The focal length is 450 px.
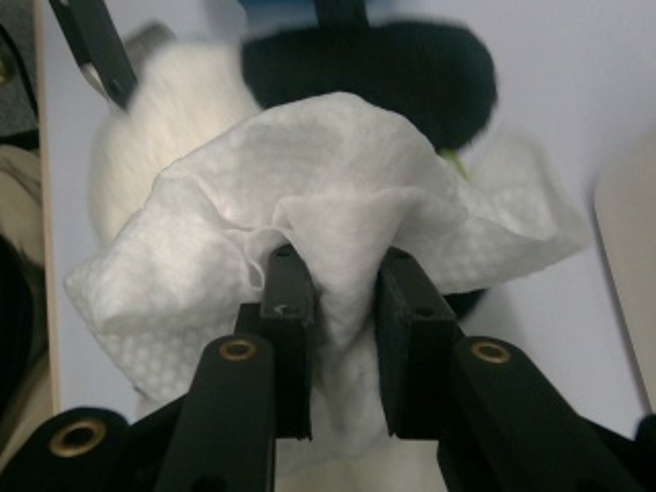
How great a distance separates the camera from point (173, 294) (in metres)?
0.086

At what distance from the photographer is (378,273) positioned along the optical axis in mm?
93

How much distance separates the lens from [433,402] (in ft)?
0.246

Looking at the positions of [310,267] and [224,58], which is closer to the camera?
[310,267]

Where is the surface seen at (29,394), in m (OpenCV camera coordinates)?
(-0.230, 0.115, 0.324)

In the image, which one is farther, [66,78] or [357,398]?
[66,78]

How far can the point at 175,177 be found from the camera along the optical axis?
0.092m

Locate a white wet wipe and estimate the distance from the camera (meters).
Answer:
[318,193], 0.093 meters

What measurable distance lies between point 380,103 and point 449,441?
9.9 cm

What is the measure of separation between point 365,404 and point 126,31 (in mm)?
316

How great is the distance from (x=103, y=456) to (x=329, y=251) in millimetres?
53

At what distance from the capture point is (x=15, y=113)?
3.477 feet

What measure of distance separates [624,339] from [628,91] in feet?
0.537

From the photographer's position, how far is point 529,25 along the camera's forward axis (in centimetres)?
31.8

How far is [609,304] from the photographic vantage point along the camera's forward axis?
0.827 feet

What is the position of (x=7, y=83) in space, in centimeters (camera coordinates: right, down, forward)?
(-83.2, -42.4, 108.5)

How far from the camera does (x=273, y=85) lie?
133 millimetres

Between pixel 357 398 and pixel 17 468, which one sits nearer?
pixel 17 468
